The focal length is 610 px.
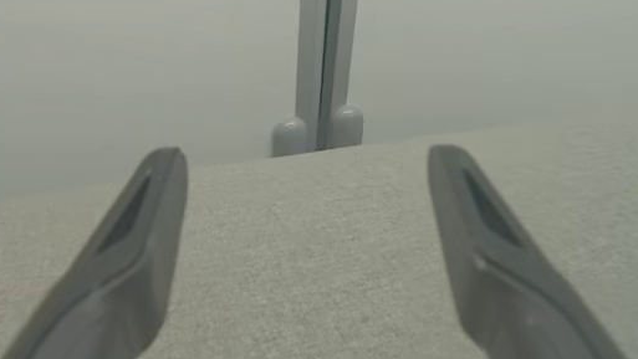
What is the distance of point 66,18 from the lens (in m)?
0.531

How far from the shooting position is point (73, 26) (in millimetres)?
538

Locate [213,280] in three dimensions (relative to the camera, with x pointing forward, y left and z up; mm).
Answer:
(269, 45, -43)

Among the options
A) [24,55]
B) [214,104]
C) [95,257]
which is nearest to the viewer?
[95,257]

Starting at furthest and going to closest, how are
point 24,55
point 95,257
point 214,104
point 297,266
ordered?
point 214,104 > point 24,55 > point 297,266 > point 95,257

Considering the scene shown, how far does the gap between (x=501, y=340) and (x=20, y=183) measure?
24.00 inches

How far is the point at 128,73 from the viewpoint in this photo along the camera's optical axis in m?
0.581

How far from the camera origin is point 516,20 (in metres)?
0.716

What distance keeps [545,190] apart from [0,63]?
18.27 inches

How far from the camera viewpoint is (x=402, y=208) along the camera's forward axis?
0.324 m

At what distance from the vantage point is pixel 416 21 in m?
0.672

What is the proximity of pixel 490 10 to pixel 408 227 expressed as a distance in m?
0.474

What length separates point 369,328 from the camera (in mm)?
246

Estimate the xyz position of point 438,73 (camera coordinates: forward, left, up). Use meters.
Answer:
(0.724, -0.143, 0.127)

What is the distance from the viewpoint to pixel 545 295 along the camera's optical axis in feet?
0.244

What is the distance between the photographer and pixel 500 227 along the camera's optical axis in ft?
0.282

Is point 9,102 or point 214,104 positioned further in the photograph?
point 214,104

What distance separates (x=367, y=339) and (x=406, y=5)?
0.493 metres

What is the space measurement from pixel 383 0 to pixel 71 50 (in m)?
0.320

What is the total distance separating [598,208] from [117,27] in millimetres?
431

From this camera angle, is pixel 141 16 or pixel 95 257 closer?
pixel 95 257

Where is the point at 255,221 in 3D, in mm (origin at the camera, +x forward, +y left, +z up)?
(309, 31, -21)
